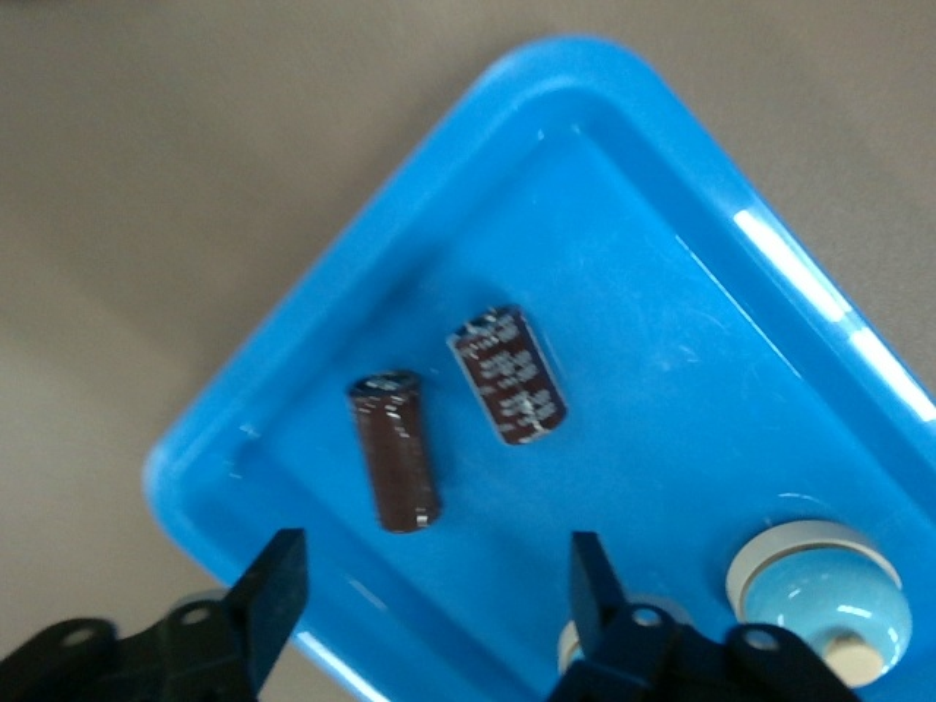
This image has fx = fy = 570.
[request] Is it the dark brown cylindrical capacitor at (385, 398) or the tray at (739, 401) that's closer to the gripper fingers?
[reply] The dark brown cylindrical capacitor
